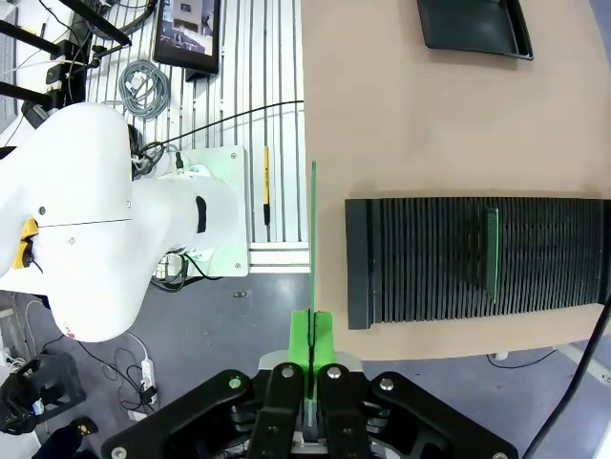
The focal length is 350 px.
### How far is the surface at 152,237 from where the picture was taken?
Approximately 14.6 inches.

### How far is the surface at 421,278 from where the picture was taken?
Approximately 18.3 inches.

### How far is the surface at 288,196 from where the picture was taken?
Approximately 24.9 inches.

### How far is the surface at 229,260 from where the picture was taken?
Approximately 25.2 inches.

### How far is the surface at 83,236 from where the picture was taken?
Approximately 10.7 inches.

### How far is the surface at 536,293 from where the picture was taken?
Approximately 17.5 inches.

